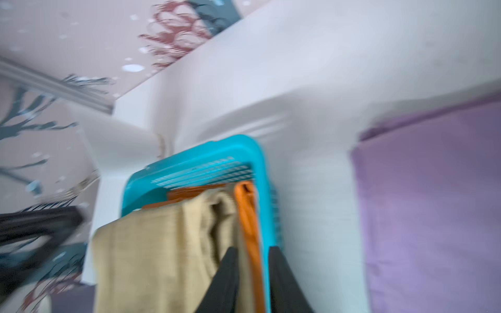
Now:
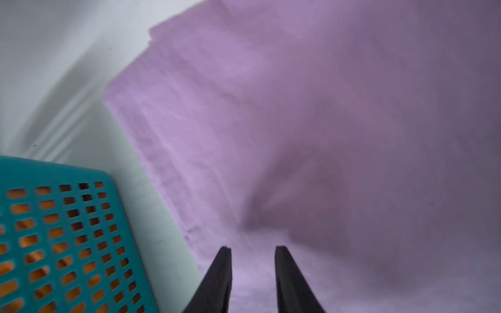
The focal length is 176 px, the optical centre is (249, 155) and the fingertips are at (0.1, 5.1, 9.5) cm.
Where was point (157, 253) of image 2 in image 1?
[300, 259]
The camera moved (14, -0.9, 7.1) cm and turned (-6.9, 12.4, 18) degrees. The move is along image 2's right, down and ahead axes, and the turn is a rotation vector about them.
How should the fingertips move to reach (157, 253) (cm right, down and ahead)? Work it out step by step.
Same point in image 1: (300, 259)
Lens distortion: small
With the camera's turn undone = (300, 259) rotated by (6.9, -12.4, -18) degrees = (283, 215)
Parallax in x = 283 - 157 = 126 px
Pixels from centre = 283 - 249 = 34 px
Depth = (focal length × move right - pixels from centre × move ahead) / parallax = (176 × 14 - 34 × 7.1) / 126 = (2464 - 241.4) / 126 = 2222.6 / 126 = 17.6 cm
Right of the camera ≈ -9.3 cm
Down from the camera ≈ 9.2 cm
From the fingertips = (right, down, depth) - fingertips = (-9.3, 9.2, 17.6) - (0.1, 5.1, 9.5) = (-9.4, 4.1, 8.1) cm
Is that point where the fingertips would close? no
